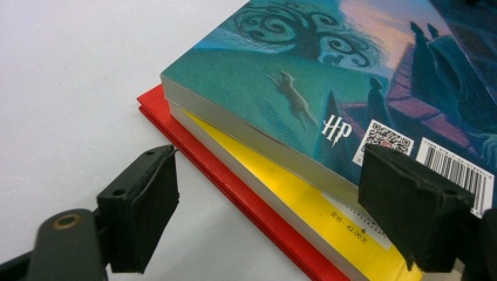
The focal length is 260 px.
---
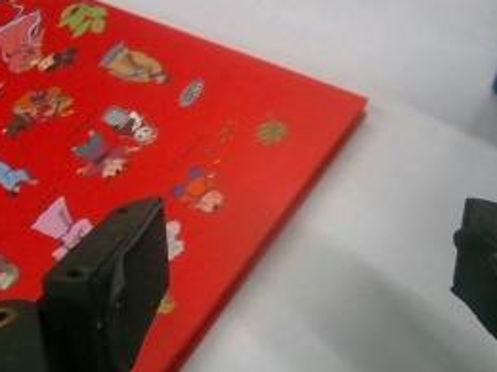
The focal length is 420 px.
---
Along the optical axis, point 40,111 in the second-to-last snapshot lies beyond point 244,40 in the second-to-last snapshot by 3 cm.
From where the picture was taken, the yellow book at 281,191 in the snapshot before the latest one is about 12 cm away.
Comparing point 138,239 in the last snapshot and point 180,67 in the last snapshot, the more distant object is point 180,67 in the last snapshot.
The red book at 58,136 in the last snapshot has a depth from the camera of 19 cm.
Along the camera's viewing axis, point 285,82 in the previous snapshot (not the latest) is 11 cm out.
